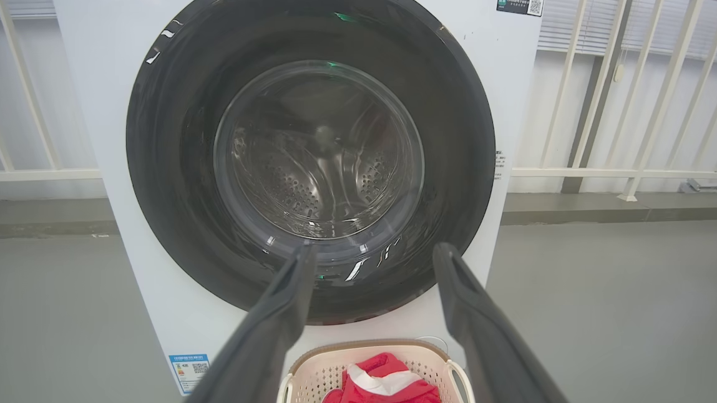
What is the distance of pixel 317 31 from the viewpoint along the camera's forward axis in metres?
0.372

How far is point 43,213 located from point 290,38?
163.0cm

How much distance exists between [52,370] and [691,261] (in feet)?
6.976

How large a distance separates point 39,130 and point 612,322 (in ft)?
7.077

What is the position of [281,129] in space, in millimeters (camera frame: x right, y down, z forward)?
(-114, -106, 470)

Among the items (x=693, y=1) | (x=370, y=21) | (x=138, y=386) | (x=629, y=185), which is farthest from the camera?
(x=629, y=185)

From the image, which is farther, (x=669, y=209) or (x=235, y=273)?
(x=669, y=209)

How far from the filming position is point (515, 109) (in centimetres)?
45.0

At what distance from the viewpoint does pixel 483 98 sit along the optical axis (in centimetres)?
39.1

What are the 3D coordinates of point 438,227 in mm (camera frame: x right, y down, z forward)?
(126, 41, 466)

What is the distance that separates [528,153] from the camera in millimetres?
1617

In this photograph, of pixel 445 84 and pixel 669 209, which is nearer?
pixel 445 84

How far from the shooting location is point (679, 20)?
129.2 cm

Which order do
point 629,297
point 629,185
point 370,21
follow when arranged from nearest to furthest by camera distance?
point 370,21 → point 629,297 → point 629,185

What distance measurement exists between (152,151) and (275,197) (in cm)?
18.0

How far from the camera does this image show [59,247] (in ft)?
4.056

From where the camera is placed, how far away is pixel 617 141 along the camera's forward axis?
1.529m

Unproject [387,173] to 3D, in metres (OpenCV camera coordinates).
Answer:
(0.048, -0.043, 0.488)

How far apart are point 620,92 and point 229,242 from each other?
191.1 centimetres

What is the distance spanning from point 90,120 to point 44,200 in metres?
1.546

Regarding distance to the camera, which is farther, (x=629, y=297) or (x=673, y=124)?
(x=673, y=124)

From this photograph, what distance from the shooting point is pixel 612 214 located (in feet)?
4.819

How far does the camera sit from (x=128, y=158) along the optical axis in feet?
1.318
